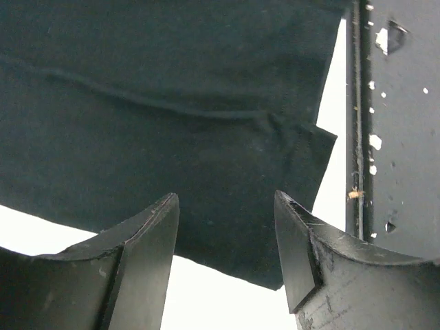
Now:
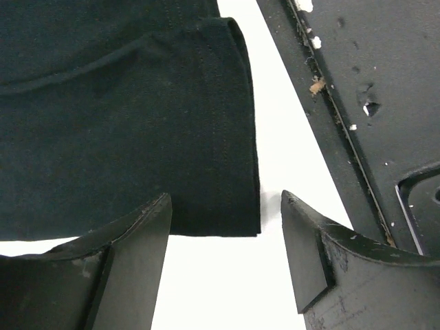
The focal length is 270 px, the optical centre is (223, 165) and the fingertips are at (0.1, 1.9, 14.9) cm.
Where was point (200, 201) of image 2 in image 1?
[244, 248]
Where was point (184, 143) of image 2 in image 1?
[251, 198]
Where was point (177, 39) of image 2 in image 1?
[287, 127]
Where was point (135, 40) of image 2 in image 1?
[255, 111]
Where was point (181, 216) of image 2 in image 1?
[222, 253]
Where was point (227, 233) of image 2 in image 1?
[255, 281]
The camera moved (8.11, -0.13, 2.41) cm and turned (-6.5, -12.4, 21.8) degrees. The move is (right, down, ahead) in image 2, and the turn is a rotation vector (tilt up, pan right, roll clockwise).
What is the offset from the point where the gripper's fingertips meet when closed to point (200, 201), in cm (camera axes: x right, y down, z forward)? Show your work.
Match in image 1: (244, 248)
Lens distortion: small
With the camera's turn undone = (244, 248) rotated by (6.5, 12.4, -21.8) degrees = (327, 194)
Parallax in x = 327 - 200 = 127 px
Pixels from centre = 327 - 223 = 104 px
Depth = (focal length * move right - pixels from centre * move ahead) / parallax = (270 * 8.11 - 104 * 2.41) / 127 = (2189.7 - 250.64) / 127 = 1939.06 / 127 = 15.3 cm
Right of the camera = (x - centre x) * depth / focal length = (200 - 223) * 15.3 / 270 = -1.3 cm
Down from the camera = (y - centre y) * depth / focal length = (201 - 165) * 15.3 / 270 = 2.0 cm
Offset = (right, down, depth) - fingertips = (-1.3, 2.0, 15.3) - (0.1, 1.9, 14.9) = (-1.4, 0.1, 0.4) cm
If I closed now, would that point be between the fingertips? yes
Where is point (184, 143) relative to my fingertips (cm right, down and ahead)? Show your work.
Match in image 1: (251, 198)
Lens distortion: small
With the camera's turn undone = (251, 198) rotated by (6.5, 12.4, -21.8) degrees = (316, 144)
Parallax in x = 316 - 184 = 132 px
Pixels from centre = 316 - 223 = 93 px
Depth = (focal length * move right - pixels from centre * move ahead) / parallax = (270 * 8.11 - 93 * 2.41) / 132 = (2189.7 - 224.13) / 132 = 1965.57 / 132 = 14.9 cm
Right of the camera = (x - centre x) * depth / focal length = (184 - 223) * 14.9 / 270 = -2.2 cm
Down from the camera = (y - centre y) * depth / focal length = (143 - 165) * 14.9 / 270 = -1.2 cm
Offset = (right, down, depth) - fingertips = (-2.2, -1.2, 14.9) - (0.1, 1.9, 14.9) = (-2.3, -3.1, 0.0) cm
If I closed now, would that point be between the fingertips? no
